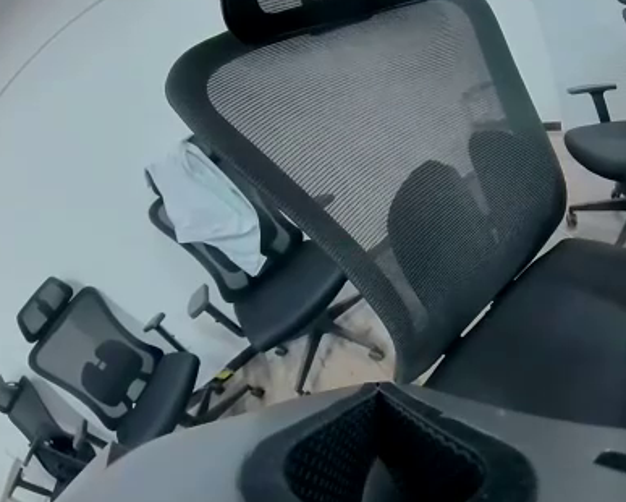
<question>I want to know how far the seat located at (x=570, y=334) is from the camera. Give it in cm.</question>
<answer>About 23.6 centimeters from the camera.</answer>
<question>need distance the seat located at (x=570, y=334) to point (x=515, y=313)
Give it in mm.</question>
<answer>roughly 110 millimeters</answer>
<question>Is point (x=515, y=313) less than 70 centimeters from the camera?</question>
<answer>Yes.</answer>
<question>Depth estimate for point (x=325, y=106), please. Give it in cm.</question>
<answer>It's 27.3 centimeters away.</answer>
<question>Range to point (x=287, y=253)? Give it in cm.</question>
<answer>Its depth is about 123.1 centimeters.</answer>
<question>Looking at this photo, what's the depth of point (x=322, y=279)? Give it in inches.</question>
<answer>The camera is 35.1 inches from point (x=322, y=279).</answer>
